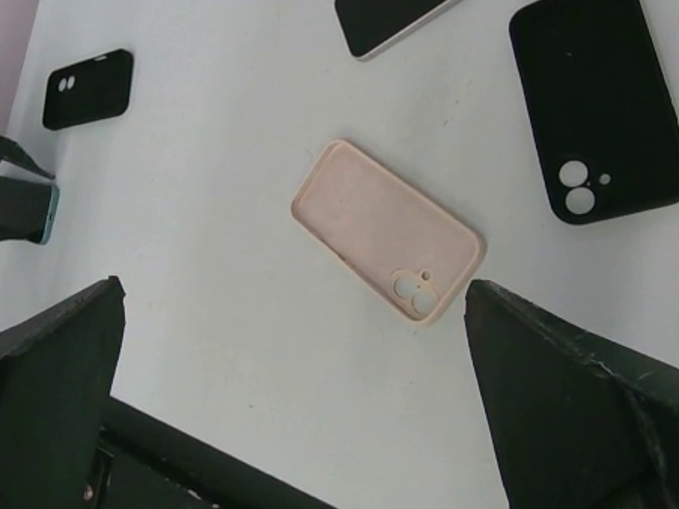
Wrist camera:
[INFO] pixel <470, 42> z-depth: 16.4 inches
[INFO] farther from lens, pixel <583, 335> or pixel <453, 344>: pixel <453, 344>
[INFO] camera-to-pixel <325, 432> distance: 17.2 inches
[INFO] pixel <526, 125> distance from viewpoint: 15.3 inches
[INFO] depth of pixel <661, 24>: 13.9 inches
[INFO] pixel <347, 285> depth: 17.5 inches
